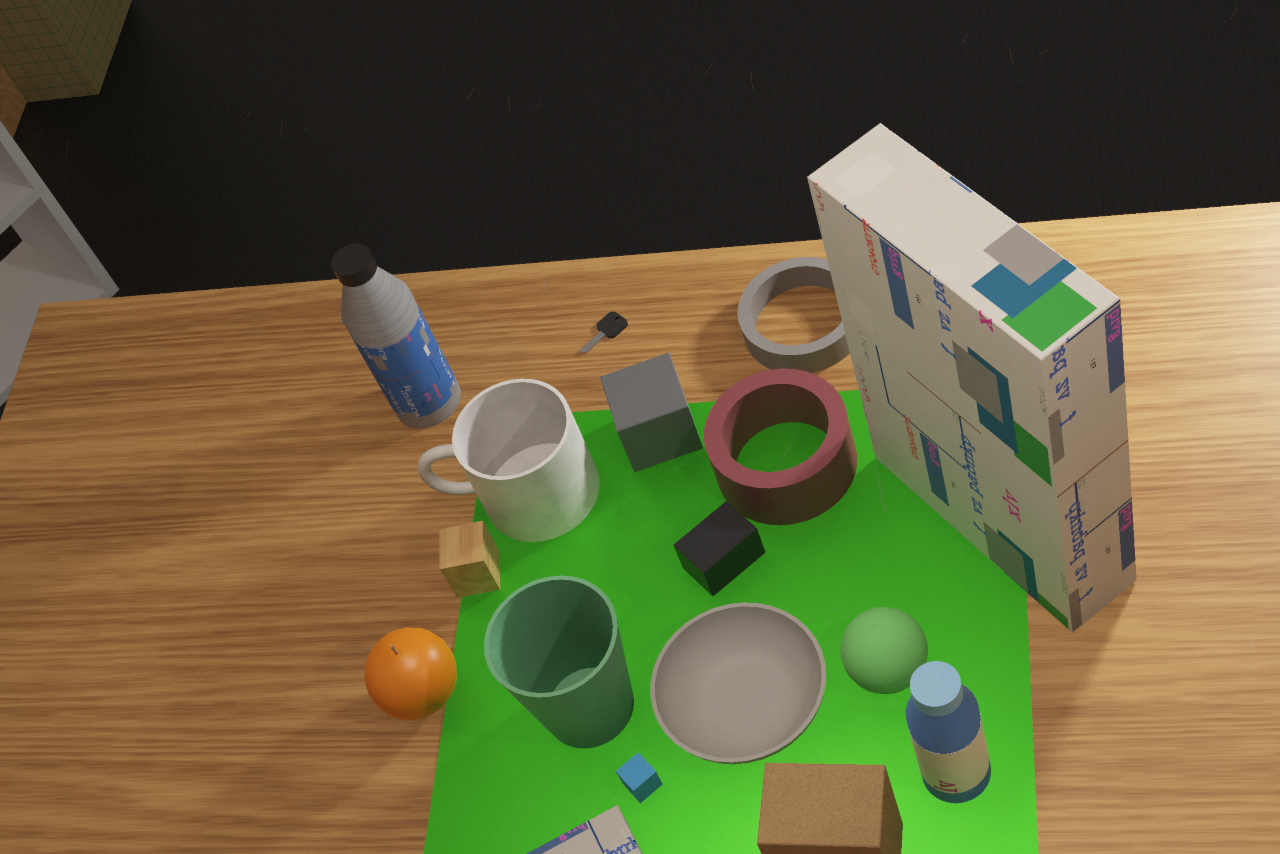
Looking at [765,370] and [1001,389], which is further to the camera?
[765,370]

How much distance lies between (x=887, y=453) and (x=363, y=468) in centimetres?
41.1

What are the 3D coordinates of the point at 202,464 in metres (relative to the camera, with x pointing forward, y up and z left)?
(1.532, -0.030, 0.348)

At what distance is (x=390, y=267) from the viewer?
115.66 inches

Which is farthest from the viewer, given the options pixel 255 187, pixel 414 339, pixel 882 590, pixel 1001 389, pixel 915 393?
pixel 255 187

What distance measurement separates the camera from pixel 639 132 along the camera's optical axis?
298.0 centimetres

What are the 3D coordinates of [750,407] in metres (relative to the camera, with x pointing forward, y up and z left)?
(1.395, 0.014, -0.080)

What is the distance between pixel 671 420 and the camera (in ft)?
4.557

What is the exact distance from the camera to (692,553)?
4.373 feet

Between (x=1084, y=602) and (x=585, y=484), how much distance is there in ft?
1.203

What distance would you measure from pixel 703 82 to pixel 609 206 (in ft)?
0.898

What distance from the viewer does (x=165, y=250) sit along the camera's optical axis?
307.7cm

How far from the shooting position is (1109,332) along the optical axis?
105.8 centimetres

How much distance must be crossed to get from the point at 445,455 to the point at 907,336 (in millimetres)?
377

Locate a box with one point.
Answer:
(828, 810)

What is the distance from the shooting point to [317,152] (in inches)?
123.13

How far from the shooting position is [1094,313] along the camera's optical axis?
1.040 meters

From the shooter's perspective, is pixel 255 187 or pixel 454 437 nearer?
pixel 454 437
